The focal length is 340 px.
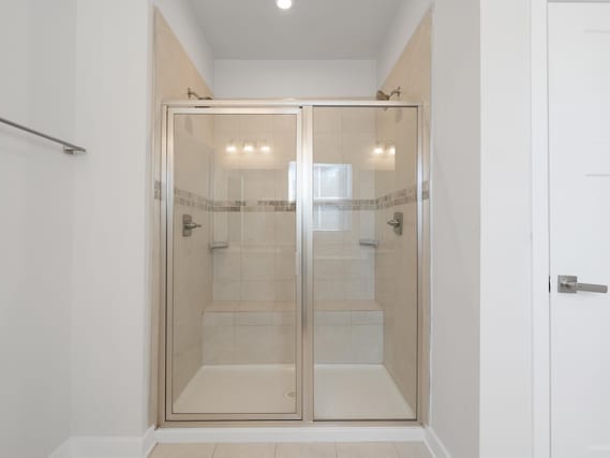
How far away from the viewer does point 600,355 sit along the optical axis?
1.33 metres

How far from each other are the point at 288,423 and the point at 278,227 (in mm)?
1080

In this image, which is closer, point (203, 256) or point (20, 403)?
point (20, 403)

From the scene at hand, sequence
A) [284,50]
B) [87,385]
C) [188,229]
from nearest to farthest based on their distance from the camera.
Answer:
1. [87,385]
2. [188,229]
3. [284,50]

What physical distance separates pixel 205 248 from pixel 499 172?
1595mm

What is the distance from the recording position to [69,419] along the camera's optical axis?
1.64 metres

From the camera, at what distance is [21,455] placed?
134 cm

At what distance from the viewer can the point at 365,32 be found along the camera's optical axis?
2.82 meters

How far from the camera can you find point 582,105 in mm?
1337

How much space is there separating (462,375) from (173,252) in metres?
1.56

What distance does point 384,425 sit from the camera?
185 cm

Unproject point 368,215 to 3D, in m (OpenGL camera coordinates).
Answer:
(0.38, 0.08, -2.06)

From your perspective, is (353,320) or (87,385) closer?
(87,385)

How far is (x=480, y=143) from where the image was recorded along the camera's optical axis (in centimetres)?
131

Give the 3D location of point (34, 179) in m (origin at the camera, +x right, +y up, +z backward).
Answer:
(-1.13, 0.21, -1.41)

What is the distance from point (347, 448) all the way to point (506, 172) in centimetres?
152

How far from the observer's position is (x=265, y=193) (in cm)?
204

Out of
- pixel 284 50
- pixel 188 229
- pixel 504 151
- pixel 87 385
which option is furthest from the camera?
pixel 284 50

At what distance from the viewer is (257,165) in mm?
2047

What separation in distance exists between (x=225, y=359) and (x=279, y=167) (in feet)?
4.07

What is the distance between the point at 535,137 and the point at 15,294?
2.12 m

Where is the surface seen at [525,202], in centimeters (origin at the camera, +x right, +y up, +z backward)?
(85, 10, -131)

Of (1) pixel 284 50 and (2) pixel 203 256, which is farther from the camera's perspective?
(1) pixel 284 50
